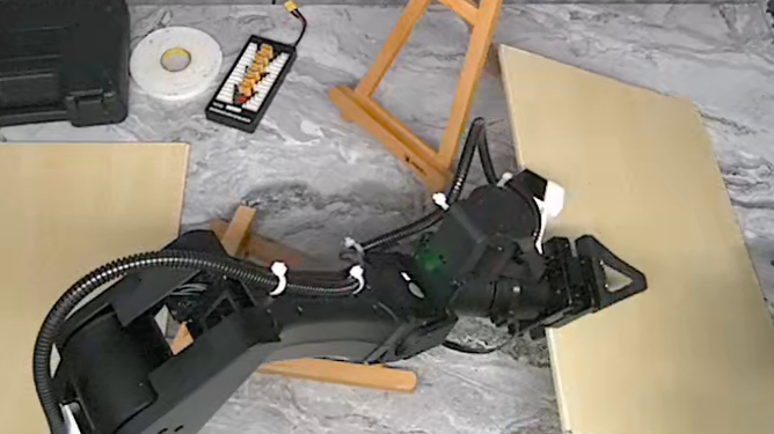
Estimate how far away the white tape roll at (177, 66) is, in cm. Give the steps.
Edge pixels: (130, 66), (224, 66)
Real size ≈ 12.5 cm
Size in pixels = 224 - 130 = 94 px
Focal length ≈ 860 px
Distance = focal length · real size / size in pixels = 860 · 12.5 / 94 = 114.4 cm
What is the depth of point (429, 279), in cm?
72.4
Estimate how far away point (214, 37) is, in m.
1.179
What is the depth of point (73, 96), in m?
1.052
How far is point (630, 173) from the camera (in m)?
1.045
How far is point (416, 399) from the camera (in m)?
0.883
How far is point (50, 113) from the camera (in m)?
1.069
